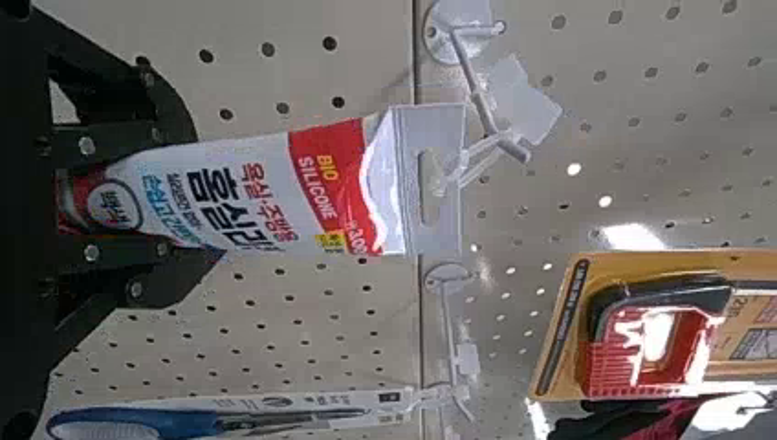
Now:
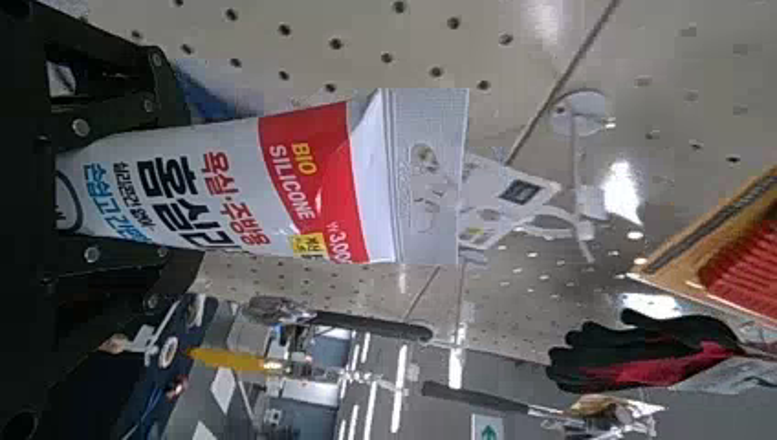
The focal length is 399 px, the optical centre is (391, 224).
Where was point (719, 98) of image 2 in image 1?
[536, 236]
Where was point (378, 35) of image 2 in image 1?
[275, 289]
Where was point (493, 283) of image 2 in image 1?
[477, 399]
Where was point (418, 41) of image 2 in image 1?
[304, 282]
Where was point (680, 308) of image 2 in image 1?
hidden
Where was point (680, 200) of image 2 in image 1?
hidden
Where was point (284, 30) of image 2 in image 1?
[211, 307]
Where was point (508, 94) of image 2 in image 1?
[388, 286]
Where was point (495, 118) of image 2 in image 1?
[389, 301]
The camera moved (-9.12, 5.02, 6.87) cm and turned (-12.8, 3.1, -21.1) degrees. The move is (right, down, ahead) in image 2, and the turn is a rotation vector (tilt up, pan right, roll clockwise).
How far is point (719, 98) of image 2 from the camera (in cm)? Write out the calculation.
In image 1: (536, 236)
Lens distortion: small
Corrected for the turn = (536, 236) rotated by (12.8, -3.1, 21.1) degrees = (515, 196)
Parallax in x = 515 - 719 = -204 px
Pixels from centre = 515 - 391 = 124 px
Depth = (focal length * move right - pixels from centre * move ahead) / parallax = (399 * (-9.12) - 124 * 6.87) / (-204) = (-3638.88 - 851.88) / (-204) = -4490.76 / (-204) = 22.0 cm
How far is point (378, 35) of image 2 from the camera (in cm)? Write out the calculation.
In image 1: (275, 289)
Lens distortion: small
Corrected for the turn = (275, 289) rotated by (12.8, -3.1, 21.1) degrees = (252, 151)
Parallax in x = 252 - 378 = -126 px
Pixels from centre = 252 - 391 = -139 px
Depth = (focal length * move right - pixels from centre * move ahead) / parallax = (399 * (-9.12) - (-139) * 6.87) / (-126) = (-3638.88 - (-954.93)) / (-126) = -2683.95 / (-126) = 21.3 cm
